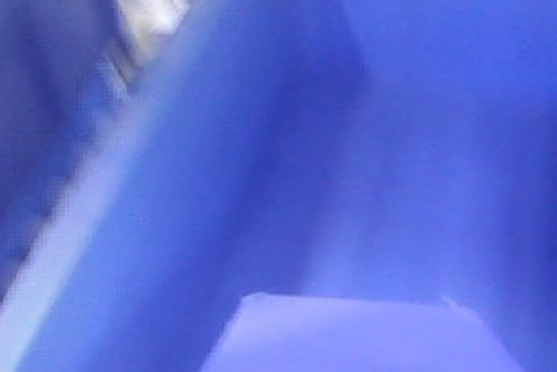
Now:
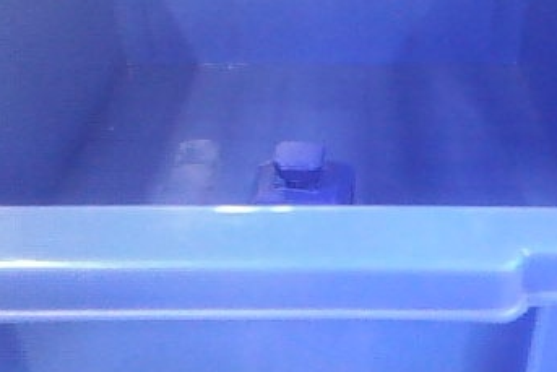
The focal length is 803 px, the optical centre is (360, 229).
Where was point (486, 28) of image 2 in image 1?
out of view
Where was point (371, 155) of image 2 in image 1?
[519, 233]
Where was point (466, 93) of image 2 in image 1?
out of view
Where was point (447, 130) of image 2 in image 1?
out of view
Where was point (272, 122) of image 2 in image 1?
[431, 170]
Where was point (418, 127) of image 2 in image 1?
out of view
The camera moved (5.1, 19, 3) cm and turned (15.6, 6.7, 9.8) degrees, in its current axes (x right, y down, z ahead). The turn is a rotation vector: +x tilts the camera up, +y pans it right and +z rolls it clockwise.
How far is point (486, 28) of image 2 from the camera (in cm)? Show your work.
Match in image 1: out of view, so can't triangulate
Depth by eye ≈ 62.1 cm
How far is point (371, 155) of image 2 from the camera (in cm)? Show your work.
Match in image 1: (519, 233)
Lens distortion: small
With the camera's turn undone = (519, 233) rotated by (-15.6, -6.7, -9.8) degrees = (444, 435)
Parallax in y = 435 − 155 = 280 px
Pixels from centre = 435 − 229 = 206 px
Depth = (focal length × move down − pixels from centre × move ahead) / parallax = (803 × 19 − 206 × 3) / 280 = (15257 − 618) / 280 = 14639 / 280 = 52.3 cm
